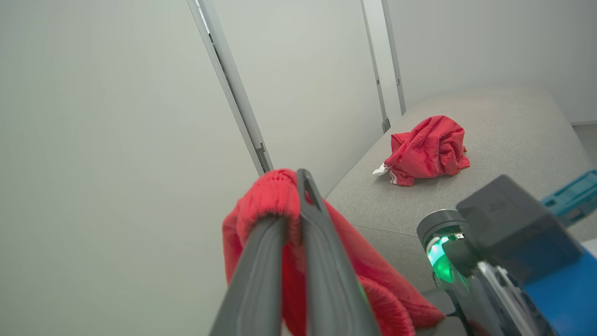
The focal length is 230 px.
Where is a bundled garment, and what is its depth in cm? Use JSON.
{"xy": [426, 149], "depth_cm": 48.5}
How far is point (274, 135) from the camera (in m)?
0.844
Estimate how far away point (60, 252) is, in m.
0.412
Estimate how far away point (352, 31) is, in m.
1.268
